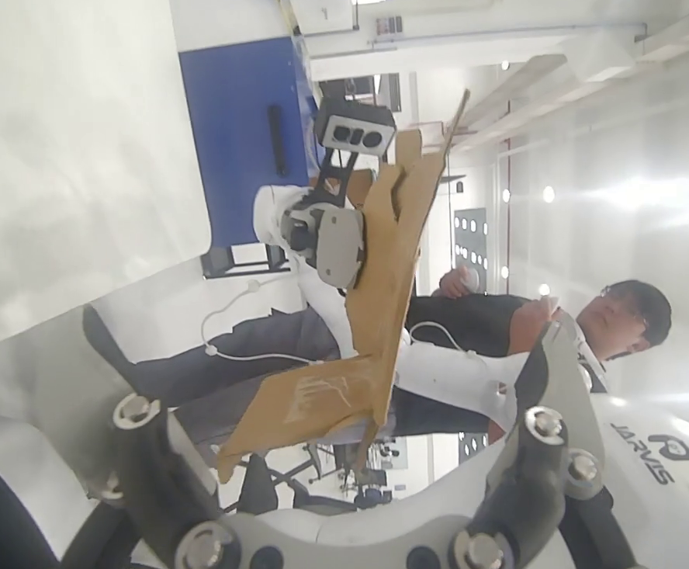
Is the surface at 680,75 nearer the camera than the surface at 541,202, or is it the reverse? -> surface at 680,75
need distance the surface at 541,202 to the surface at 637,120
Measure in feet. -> 6.5
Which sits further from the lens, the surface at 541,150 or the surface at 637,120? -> surface at 541,150
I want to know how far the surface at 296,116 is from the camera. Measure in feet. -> 2.6
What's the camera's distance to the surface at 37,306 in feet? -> 1.1
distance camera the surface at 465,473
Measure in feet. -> 1.2
